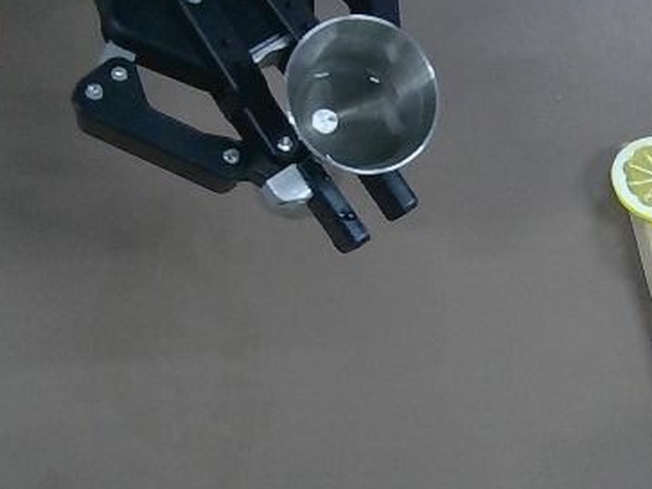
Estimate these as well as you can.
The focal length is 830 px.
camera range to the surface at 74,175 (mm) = 509
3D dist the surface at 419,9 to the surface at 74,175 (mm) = 246
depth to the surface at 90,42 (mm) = 555
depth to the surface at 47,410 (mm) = 444
